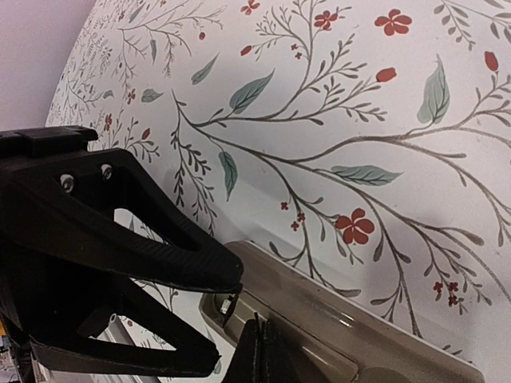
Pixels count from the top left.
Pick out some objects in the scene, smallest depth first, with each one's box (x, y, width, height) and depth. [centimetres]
silver metal object: [60, 174, 14, 20]; 7.7 cm
beige plastic tray: [200, 242, 285, 141]; 8.5 cm
silver metal object: [101, 164, 12, 17]; 9.6 cm

